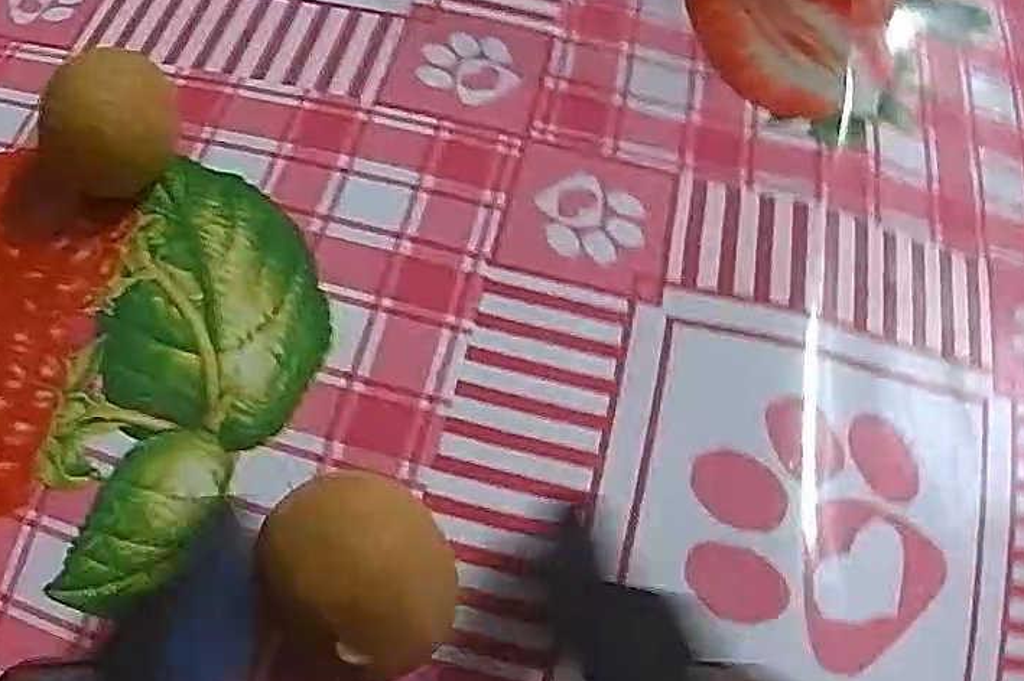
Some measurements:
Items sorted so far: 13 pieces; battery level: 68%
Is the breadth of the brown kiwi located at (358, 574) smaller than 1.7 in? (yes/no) Yes.
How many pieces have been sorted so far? 13 pieces
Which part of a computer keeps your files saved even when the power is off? The storage drive
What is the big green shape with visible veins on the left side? It's a leaf printed on the tablecloth.
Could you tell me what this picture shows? Two round brownish objects that look like fruit sit on a pink and white patterned tablecloth printed with paw prints and strawberries, with blurry dark gripper jaws at the bottom edge.
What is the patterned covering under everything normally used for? Covering and protecting a table
